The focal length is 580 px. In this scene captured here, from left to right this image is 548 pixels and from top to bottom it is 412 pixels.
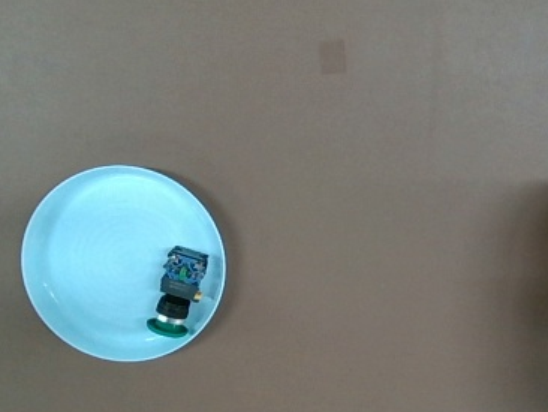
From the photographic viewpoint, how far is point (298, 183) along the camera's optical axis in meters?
0.542

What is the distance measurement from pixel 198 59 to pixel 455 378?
393 millimetres

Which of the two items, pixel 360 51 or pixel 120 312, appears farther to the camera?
pixel 120 312

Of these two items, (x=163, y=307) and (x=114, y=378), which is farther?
(x=114, y=378)

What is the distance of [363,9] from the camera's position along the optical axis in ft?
1.696

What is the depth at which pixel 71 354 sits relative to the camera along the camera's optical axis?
57.7cm

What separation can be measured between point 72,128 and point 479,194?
0.381m

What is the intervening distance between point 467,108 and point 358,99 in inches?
4.01

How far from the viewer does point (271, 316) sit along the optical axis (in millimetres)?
561

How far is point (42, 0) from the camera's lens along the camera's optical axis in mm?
532

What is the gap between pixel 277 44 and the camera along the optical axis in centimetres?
52.5

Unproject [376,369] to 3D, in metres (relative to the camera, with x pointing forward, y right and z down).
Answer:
(0.563, 0.102, 0.161)

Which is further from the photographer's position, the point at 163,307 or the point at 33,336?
the point at 33,336

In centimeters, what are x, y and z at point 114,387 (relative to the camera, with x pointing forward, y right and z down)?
(57.9, -15.4, 17.7)

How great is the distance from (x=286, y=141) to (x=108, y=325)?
244 millimetres

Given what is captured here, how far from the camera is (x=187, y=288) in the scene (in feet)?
1.743

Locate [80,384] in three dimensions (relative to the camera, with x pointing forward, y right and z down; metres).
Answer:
(0.581, -0.188, 0.174)

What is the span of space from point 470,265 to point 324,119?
19.9 cm

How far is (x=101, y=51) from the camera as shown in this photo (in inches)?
21.08

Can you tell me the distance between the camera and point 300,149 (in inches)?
21.15

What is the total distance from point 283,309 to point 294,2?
0.931 feet
